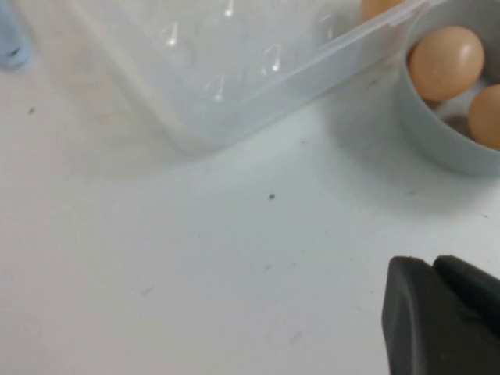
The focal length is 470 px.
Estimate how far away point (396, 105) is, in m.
0.330
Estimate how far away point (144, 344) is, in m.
0.252
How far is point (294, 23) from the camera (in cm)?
35.9
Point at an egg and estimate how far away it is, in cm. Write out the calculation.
Position in the image: (447, 60)
Edge pixels: (434, 32), (460, 93)
Size in pixels = sqrt((460 - 434)**2 + (93 - 32)**2) = 66 px
True size ~ 4.3 cm
Distance = focal length * true size / size in pixels = 470 * 4.3 / 66 = 30.6 cm
